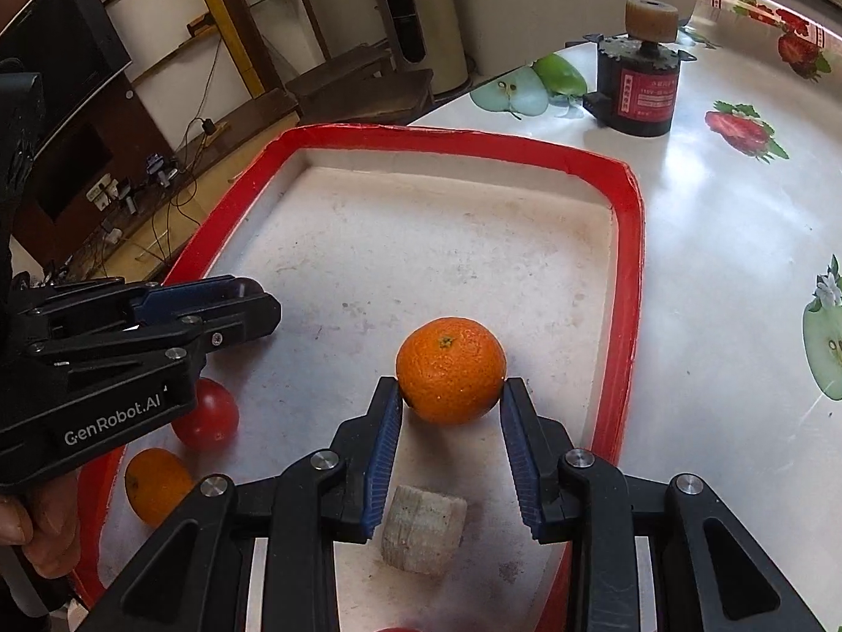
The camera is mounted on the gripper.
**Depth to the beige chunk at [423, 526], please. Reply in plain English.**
It's roughly 95 mm from the lens.

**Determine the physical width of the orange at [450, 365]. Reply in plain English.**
I'd say 34 mm.

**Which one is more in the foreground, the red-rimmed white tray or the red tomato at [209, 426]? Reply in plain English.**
The red tomato is in front.

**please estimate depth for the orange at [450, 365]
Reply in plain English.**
110 mm from the camera.

